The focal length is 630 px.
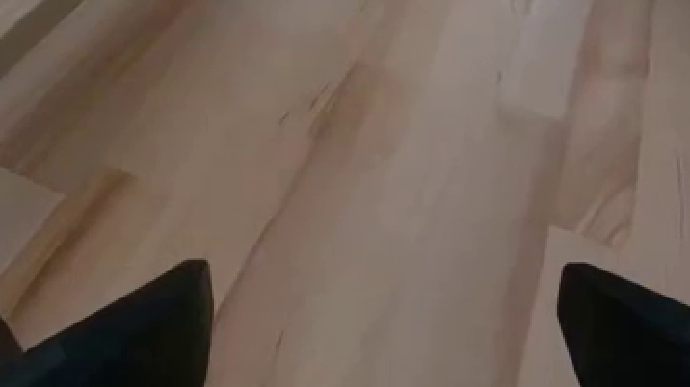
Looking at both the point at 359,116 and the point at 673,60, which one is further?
the point at 673,60

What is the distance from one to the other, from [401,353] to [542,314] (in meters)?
0.08

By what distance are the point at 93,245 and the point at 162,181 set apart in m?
0.05

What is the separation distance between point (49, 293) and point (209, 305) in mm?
205

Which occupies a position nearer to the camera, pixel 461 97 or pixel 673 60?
pixel 461 97

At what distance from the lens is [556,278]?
33.0cm

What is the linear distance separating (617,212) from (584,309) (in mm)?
292

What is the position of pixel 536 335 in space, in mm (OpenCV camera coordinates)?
(95, 71, 310)

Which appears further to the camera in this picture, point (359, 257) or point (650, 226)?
point (650, 226)

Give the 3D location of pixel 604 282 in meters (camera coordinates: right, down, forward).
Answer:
(0.040, 0.014, 0.096)

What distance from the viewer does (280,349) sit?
282mm

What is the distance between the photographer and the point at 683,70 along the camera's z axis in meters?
0.45

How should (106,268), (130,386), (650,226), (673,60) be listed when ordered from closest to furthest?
(130,386) < (106,268) < (650,226) < (673,60)

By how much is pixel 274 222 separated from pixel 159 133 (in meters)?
0.08

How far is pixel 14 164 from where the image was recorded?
1.005 ft

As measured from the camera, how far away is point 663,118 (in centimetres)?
41.8

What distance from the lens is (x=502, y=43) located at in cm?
43.0

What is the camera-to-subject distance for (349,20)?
41.3 centimetres

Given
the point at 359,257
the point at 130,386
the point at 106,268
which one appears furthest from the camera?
the point at 359,257

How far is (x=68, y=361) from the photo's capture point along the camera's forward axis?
0.07 meters

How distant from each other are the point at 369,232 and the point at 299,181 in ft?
0.15

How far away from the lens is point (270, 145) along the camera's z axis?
34.4cm

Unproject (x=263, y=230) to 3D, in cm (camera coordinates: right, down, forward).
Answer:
(-4.1, 1.8, 31.4)
